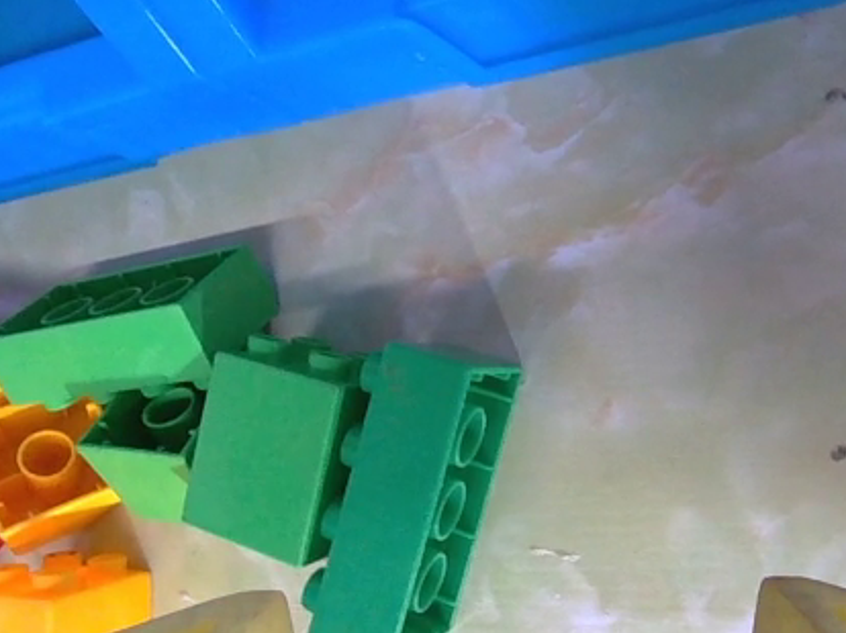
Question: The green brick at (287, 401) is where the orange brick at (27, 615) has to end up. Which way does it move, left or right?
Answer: right

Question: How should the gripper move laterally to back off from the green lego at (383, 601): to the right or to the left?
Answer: right

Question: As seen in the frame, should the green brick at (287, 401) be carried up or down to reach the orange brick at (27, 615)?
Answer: down

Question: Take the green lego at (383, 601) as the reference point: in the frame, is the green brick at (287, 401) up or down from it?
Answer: up

